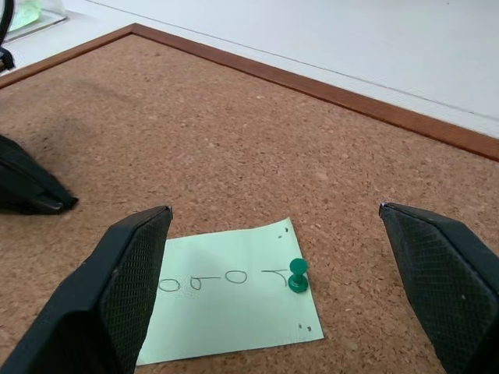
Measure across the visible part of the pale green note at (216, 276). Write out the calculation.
True span ≈ 4.9 cm
Endpoints: (209, 234), (230, 350)
Apparent span = √((230 − 209)² + (350 − 234)²) = 118 px
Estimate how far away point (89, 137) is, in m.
0.20
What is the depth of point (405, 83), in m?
0.24
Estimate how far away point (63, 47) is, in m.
0.33
